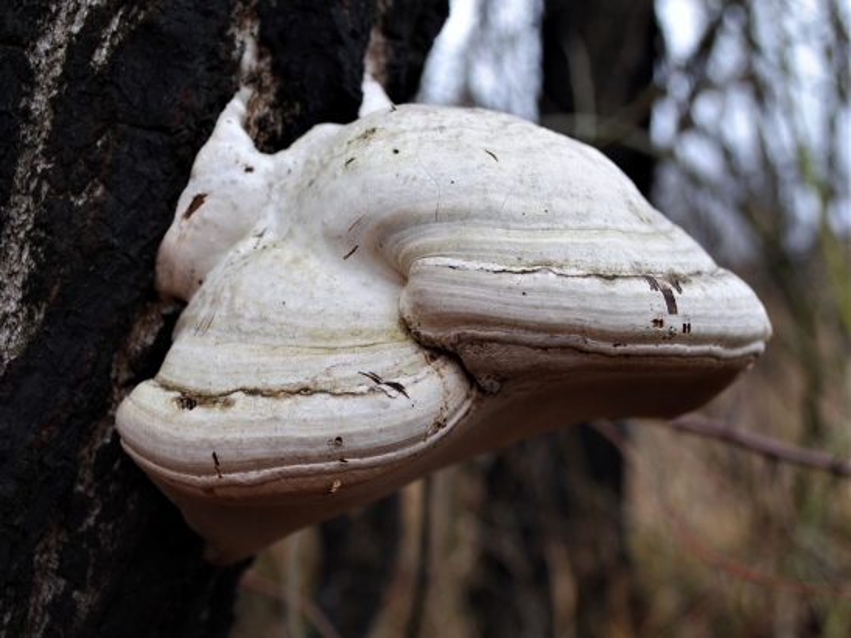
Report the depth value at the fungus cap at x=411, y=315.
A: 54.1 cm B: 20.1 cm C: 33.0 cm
C: 33.0 cm
